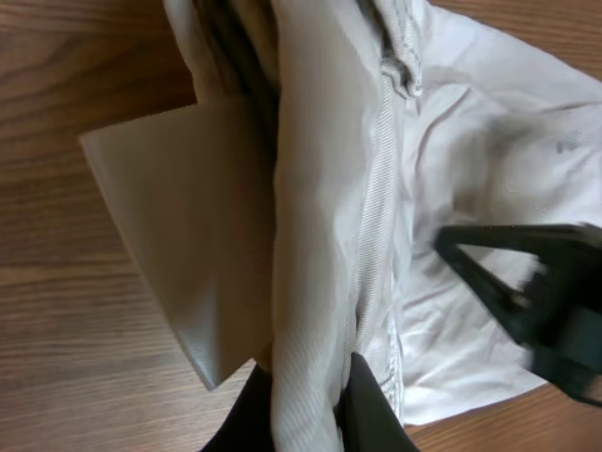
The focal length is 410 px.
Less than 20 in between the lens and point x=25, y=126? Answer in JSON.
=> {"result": true}
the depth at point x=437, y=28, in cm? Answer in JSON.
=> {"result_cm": 26.1}
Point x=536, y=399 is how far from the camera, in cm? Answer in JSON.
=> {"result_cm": 40.2}
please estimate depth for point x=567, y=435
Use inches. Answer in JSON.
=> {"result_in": 17.1}
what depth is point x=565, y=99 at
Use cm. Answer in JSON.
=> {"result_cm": 30.5}
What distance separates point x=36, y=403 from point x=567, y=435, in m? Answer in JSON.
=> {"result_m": 0.505}
